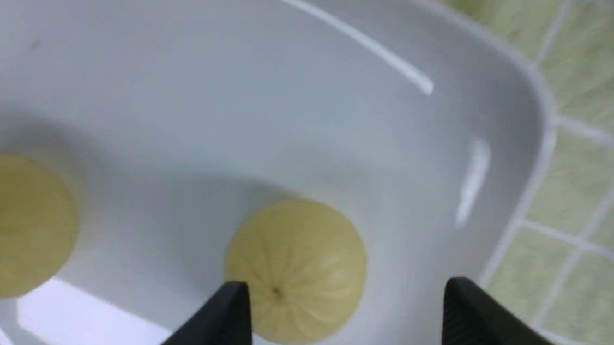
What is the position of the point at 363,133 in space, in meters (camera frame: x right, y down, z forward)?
(0.024, -0.016, 0.204)

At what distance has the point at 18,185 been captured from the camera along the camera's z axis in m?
0.196

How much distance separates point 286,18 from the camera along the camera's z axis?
0.194m

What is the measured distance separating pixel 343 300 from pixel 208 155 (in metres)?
0.083

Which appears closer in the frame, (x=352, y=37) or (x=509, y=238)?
(x=352, y=37)

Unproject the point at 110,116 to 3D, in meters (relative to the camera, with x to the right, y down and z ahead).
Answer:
(-0.083, -0.023, 0.213)

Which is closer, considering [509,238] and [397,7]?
[397,7]

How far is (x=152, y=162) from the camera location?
0.215 meters

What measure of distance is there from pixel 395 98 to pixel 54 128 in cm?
14.4

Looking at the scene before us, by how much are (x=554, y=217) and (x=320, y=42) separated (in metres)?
0.124

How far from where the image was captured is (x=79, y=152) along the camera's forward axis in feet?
0.714

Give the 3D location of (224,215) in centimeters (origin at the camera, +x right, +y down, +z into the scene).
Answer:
(-3.6, 1.9, 21.5)

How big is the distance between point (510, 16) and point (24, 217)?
0.204 m

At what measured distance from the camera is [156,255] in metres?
0.223

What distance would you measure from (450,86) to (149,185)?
13.1cm

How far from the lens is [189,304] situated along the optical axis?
0.739 feet

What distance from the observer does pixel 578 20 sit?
0.193m

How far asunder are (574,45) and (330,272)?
13.2cm

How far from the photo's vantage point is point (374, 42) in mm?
189

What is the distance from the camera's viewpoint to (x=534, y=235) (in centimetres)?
21.1

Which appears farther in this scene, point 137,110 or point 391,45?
point 137,110
